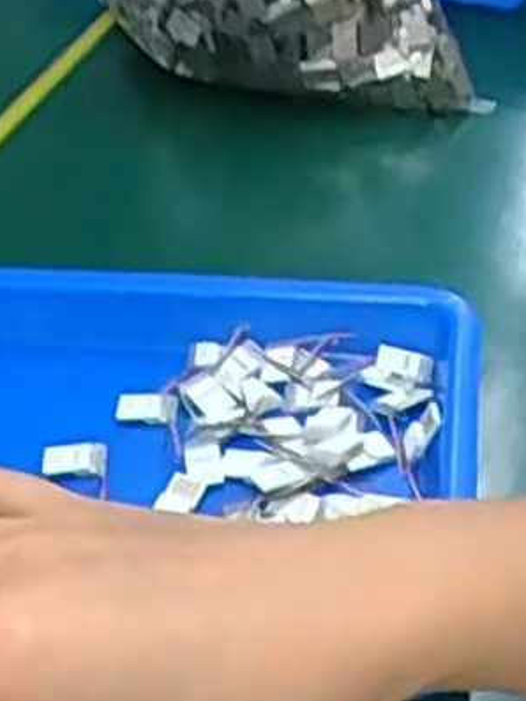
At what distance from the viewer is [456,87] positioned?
0.570m

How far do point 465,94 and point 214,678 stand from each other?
0.398 m

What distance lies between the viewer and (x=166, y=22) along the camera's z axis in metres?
0.577

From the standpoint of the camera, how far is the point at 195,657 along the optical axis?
0.792 feet

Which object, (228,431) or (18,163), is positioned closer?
(228,431)

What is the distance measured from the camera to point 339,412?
0.396 m

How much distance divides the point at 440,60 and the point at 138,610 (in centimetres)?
39.2

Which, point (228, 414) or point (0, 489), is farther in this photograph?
point (228, 414)

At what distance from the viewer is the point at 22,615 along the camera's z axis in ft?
0.788

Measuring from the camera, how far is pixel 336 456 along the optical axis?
37.7 cm

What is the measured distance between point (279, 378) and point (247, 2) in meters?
0.216

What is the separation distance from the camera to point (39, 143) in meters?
0.651

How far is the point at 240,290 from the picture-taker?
427 millimetres

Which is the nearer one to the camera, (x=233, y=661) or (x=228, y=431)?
(x=233, y=661)

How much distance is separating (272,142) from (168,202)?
8.4 centimetres

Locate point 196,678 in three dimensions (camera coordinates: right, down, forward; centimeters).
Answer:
(-1.3, 6.7, 24.1)

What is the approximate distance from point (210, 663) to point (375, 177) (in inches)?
15.45

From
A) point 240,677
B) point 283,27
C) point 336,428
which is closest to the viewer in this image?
point 240,677

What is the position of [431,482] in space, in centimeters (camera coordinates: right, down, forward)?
(5.4, 4.2, 37.2)

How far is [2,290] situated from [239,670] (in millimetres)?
238

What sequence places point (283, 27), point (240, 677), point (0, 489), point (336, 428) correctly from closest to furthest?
point (240, 677)
point (0, 489)
point (336, 428)
point (283, 27)

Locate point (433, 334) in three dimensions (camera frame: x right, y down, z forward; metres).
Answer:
(0.061, -0.006, 0.413)

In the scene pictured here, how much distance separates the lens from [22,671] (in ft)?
0.779
